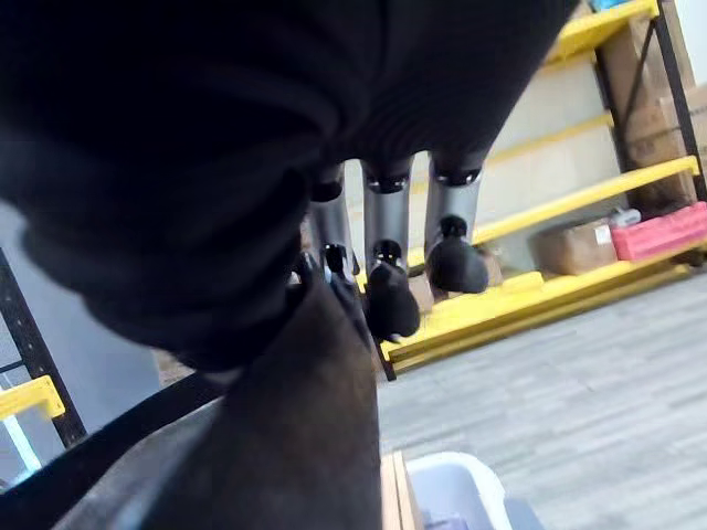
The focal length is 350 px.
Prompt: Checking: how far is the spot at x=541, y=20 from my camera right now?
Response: 0.075 m

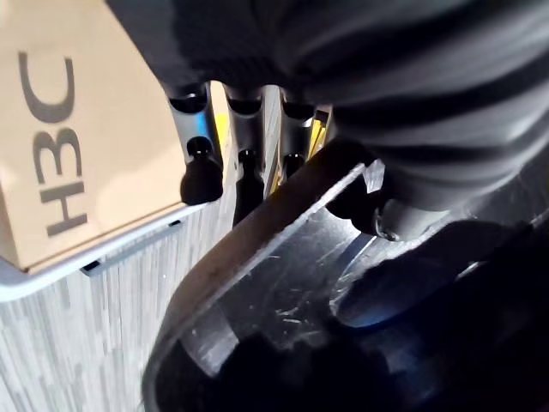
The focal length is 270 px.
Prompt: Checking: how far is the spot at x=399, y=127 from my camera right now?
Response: 0.066 m

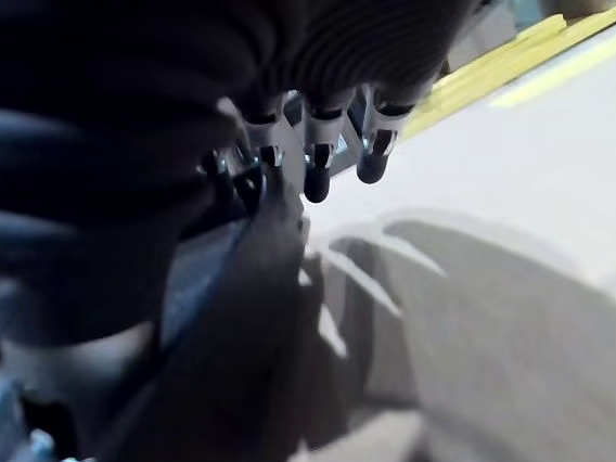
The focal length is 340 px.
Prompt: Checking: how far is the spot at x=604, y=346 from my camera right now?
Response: 0.095 m

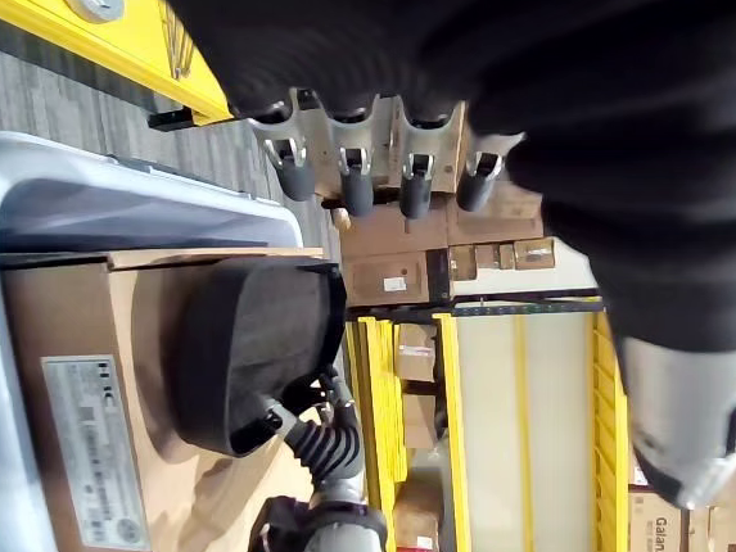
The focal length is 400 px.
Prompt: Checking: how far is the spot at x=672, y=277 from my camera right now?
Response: 0.075 m

